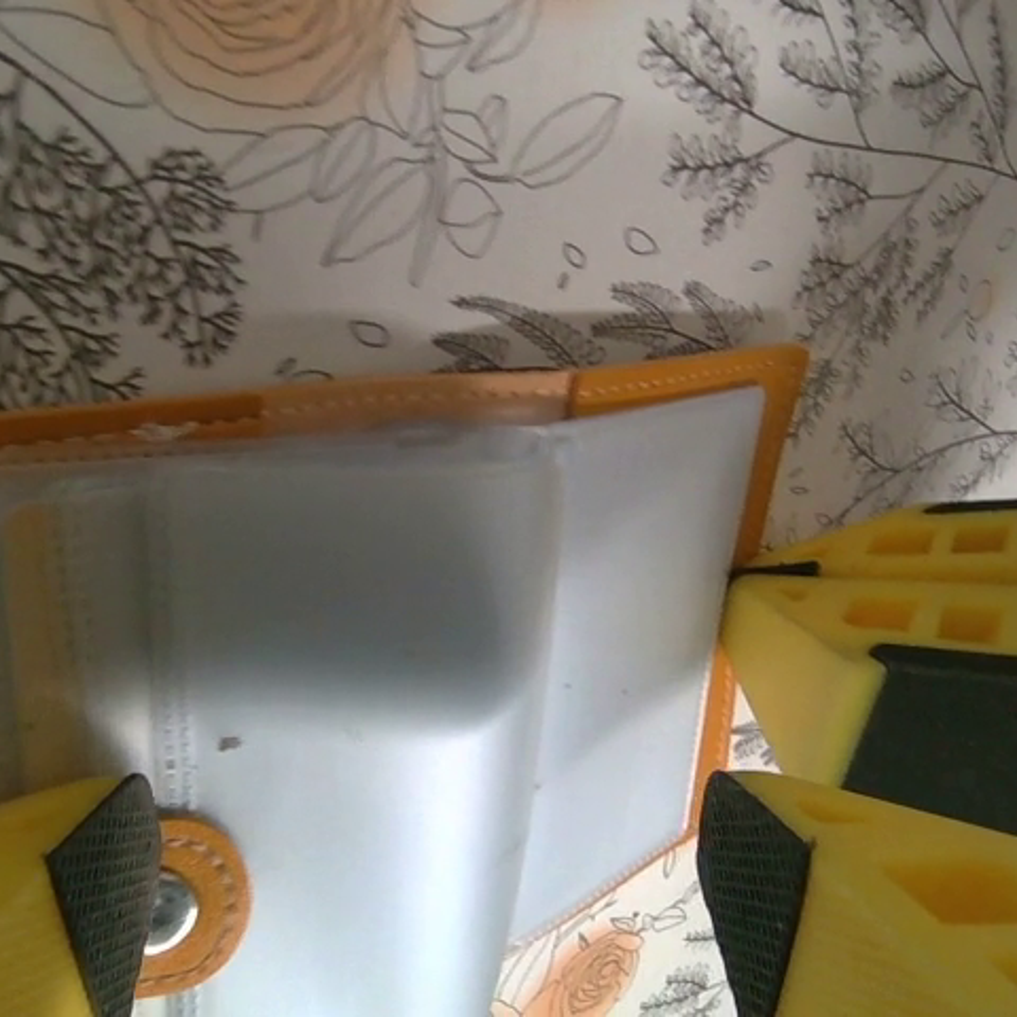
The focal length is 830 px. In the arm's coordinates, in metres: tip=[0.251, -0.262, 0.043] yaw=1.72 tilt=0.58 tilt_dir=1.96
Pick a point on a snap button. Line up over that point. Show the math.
Snap button: pixel (174, 912)
Spot straight below the gripper: (385, 767)
Error right in the picture ≈ -0.026 m
Error up in the picture ≈ -0.013 m
Picture right, in the arm's axes = (cos(yaw), sin(yaw)) = (cos(1.72), sin(1.72)) = (-0.149, 0.989)
Picture up, in the arm's axes = (-sin(yaw), cos(yaw)) = (-0.989, -0.149)
Move = error right · picture right + error up · picture up = -0.026 · (-0.149, 0.989) + (-0.013) · (-0.989, -0.149) = (0.017, -0.024) m
New position = tip + move = (0.251, -0.262) + (0.017, -0.024) = (0.268, -0.286) m
Length of the move = √(0.017² + (-0.024)²) = 0.029 m
Lined up before the move (within 0.02 m)? 0.029 ≥ 0.02, so no
